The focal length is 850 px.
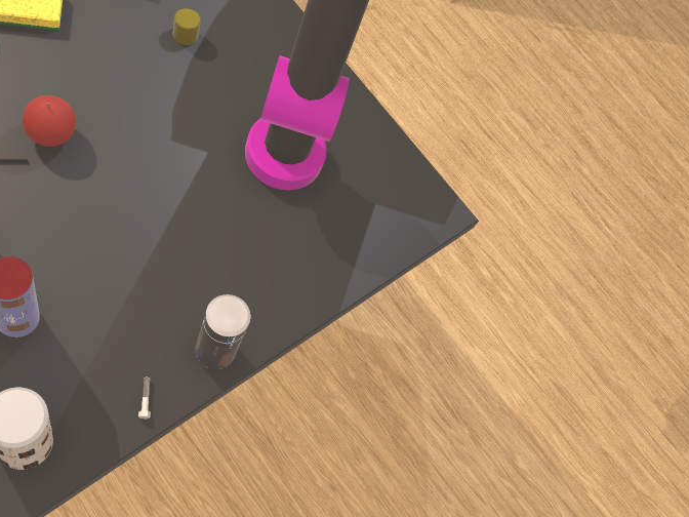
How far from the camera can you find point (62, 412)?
1026 millimetres

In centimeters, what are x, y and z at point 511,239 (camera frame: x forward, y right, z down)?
(235.6, 46.1, -5.3)

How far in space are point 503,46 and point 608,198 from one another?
581mm

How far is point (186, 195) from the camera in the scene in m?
1.196

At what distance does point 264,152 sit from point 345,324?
3.151ft

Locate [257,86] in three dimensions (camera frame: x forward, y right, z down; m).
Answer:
(1.308, -0.134, -0.266)

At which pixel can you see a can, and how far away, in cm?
(221,331), 98.3 cm

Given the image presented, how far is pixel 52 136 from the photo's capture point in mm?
1133

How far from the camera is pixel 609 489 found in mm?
2111

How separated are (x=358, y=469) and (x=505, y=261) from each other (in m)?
0.724

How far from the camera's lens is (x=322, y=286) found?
1190 millimetres

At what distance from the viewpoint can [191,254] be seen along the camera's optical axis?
1.159m

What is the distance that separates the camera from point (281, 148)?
118.9 centimetres

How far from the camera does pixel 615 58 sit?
2.765 m

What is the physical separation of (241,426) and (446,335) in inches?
22.93

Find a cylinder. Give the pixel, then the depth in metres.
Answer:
(187,27), 1.272 metres
